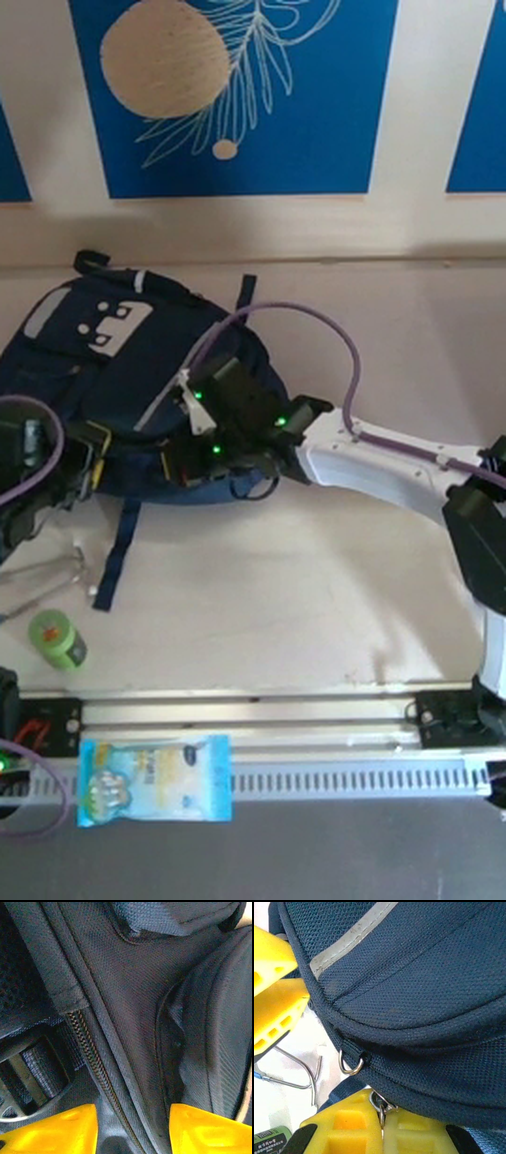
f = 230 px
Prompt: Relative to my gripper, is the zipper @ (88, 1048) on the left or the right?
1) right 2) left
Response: 2) left

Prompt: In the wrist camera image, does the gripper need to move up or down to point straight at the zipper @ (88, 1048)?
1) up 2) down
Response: 1) up

